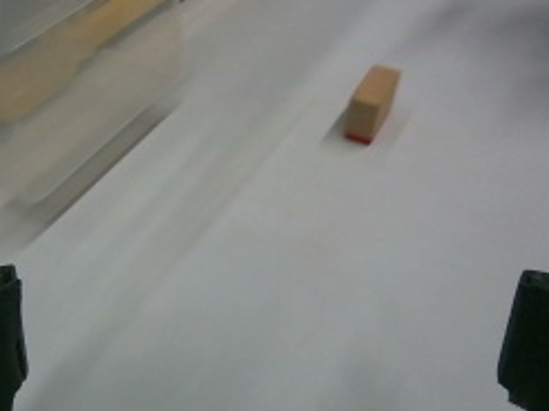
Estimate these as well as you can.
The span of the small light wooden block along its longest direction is 1.6 inches.
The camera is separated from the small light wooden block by 9.2 inches.
